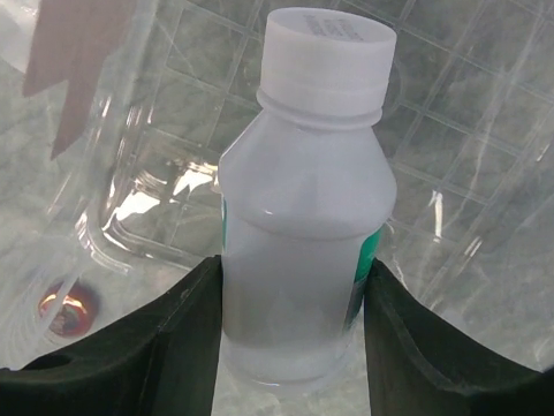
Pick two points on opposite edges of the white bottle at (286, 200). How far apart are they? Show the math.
Actual size ≈ 4.0 cm
Edges: (224, 200), (394, 200)
Apparent size = 394 - 224 = 170 px
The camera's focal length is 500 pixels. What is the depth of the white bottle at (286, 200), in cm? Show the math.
Distance = focal length × actual size / apparent size = 500 × 4.0 / 170 = 11.8 cm
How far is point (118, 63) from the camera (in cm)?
16.3
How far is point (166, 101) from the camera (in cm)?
17.0
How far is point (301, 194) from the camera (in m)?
0.108
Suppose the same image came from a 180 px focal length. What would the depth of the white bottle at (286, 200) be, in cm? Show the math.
Distance = focal length × actual size / apparent size = 180 × 4.0 / 170 = 4.2 cm
